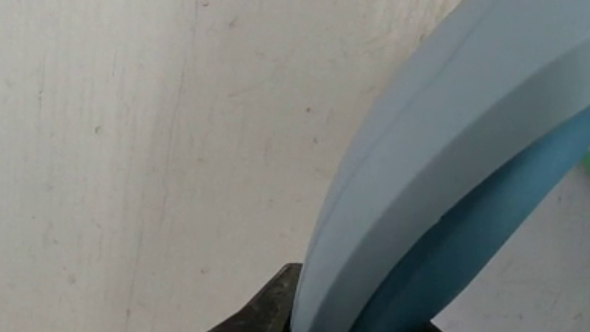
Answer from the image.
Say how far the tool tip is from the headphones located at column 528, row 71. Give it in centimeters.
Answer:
8.8 cm
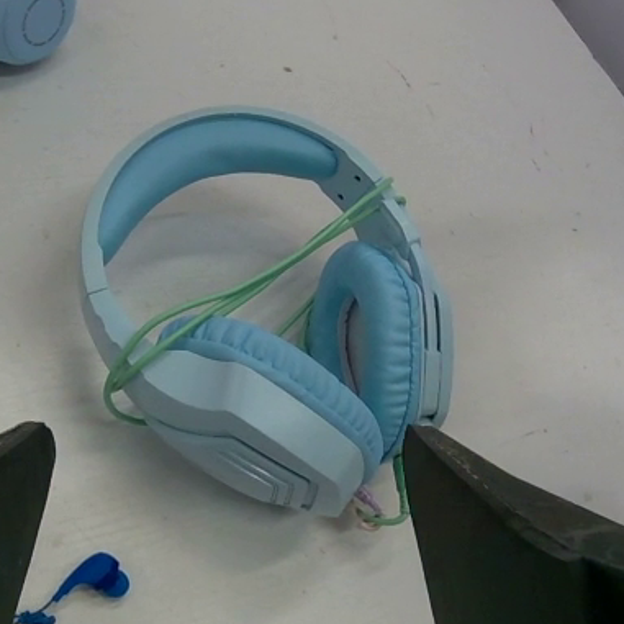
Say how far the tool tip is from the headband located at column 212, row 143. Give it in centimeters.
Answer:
22.1 cm
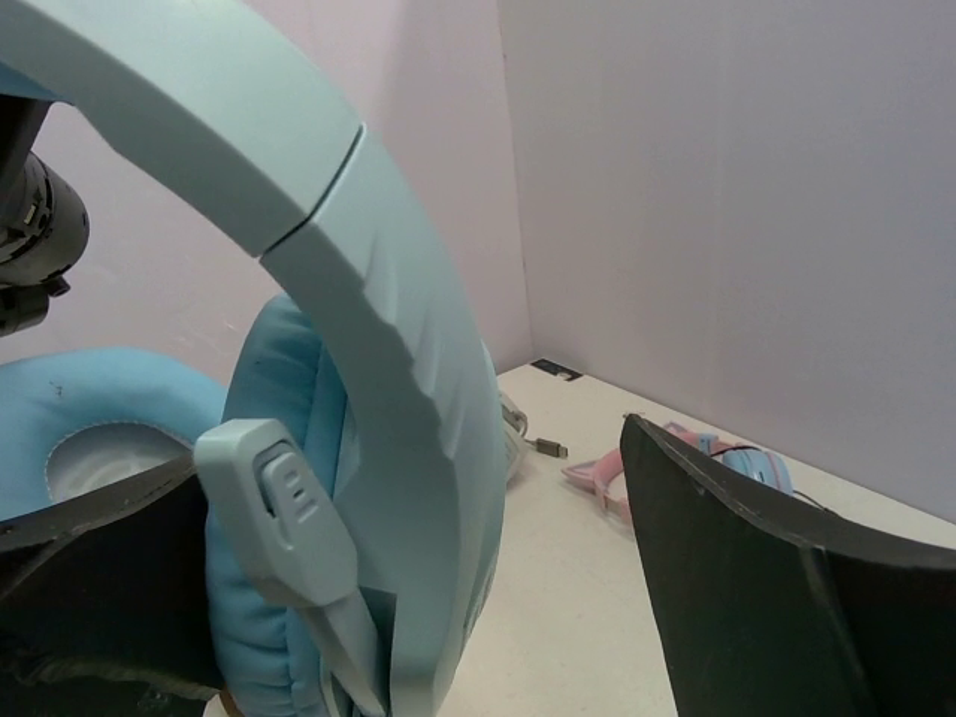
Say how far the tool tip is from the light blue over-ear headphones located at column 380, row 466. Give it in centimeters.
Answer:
6.0 cm
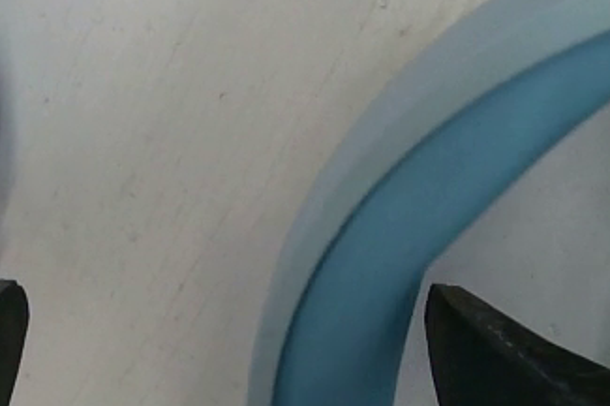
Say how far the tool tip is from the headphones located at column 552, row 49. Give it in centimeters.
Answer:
7.8 cm
